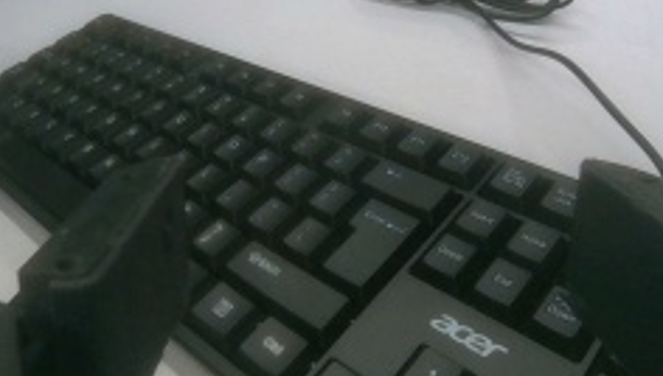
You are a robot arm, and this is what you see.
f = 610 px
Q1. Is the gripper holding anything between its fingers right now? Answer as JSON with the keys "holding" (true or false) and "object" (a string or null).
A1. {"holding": false, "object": null}

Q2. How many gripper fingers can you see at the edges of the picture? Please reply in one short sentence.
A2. There are two gripper fingers in view.

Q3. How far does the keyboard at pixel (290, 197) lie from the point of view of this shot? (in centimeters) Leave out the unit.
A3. 23.2

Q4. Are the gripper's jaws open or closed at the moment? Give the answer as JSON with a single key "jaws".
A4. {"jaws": "open"}

